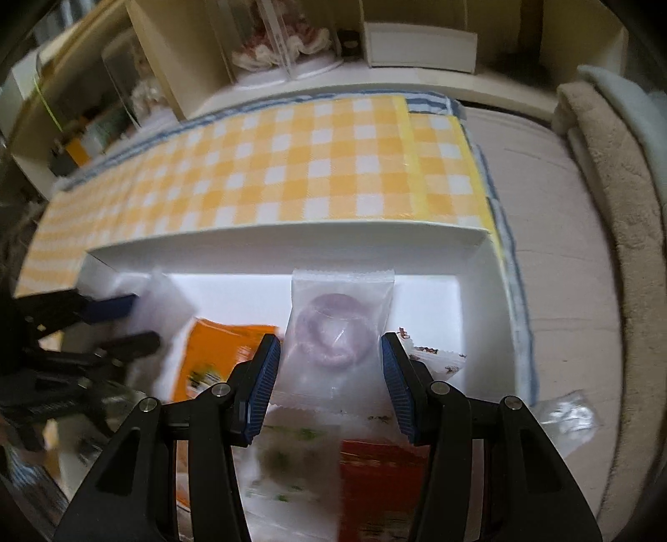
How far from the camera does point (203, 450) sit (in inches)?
1.90

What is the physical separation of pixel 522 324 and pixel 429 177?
0.417 feet

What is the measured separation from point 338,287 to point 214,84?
42.5 cm

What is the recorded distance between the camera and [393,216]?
168 millimetres

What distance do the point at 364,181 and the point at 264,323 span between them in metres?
0.12

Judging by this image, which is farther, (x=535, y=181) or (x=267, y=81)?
(x=267, y=81)

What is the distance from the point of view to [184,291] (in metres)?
0.17

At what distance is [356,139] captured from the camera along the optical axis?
19.6cm

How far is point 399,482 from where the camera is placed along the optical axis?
89 mm

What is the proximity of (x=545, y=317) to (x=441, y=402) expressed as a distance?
0.483ft

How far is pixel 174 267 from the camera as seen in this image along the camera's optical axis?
16.8cm

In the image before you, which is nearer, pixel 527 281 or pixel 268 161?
pixel 527 281

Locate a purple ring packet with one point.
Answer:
(337, 325)

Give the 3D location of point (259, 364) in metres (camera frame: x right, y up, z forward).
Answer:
(-0.026, -0.034, 0.090)

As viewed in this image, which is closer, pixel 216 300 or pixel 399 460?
pixel 399 460

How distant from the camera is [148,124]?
333 mm

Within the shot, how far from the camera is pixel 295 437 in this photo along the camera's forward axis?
0.12m

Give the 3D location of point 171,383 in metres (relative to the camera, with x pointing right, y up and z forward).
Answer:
(-0.109, -0.077, 0.144)
